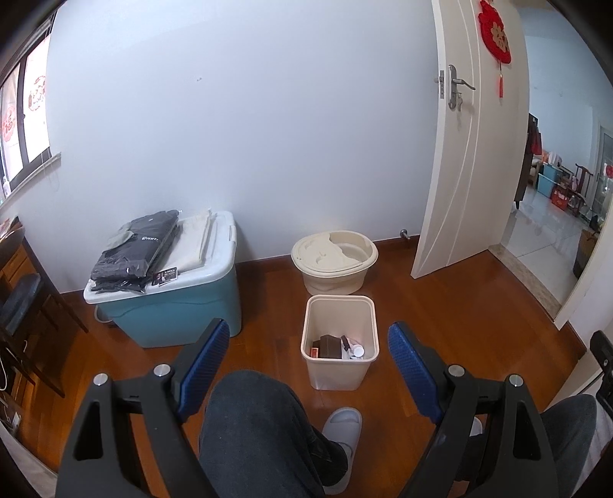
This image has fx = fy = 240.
What depth does the camera see the spot at 400,394 at (m)? Digits only. -> 0.679
Estimate the camera's range to the spot at 222,304. Report lengths in m. Digits only. -> 0.769
How far away from the viewer does the spot at 187,126 sit (m)? Digits only. -> 0.747
the depth at the spot at 141,226 (m)? Digits only. -> 0.746
What's the z-distance of the spot at 280,170 from the camera (m)? Digits only. -> 0.955
